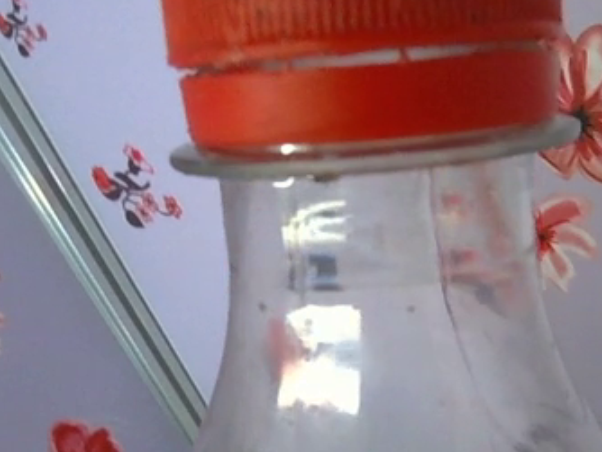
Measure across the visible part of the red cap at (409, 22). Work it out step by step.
Actual size ≈ 3.7 cm
Edge pixels: (166, 22), (559, 22)
Size in pixels = 559 − 166 = 393 px
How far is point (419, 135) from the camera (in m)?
0.06
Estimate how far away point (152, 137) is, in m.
0.52
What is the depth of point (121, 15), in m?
0.46
